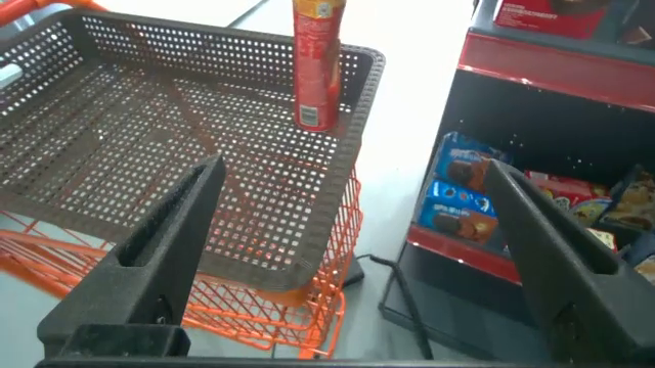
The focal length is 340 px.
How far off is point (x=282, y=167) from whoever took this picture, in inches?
16.3 in
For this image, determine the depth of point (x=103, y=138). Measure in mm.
439 mm
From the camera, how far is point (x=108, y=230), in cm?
32.1 cm
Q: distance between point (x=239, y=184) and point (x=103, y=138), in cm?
20.4 cm
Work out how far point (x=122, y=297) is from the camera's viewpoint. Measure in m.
0.070 m
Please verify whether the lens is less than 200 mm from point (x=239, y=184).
No
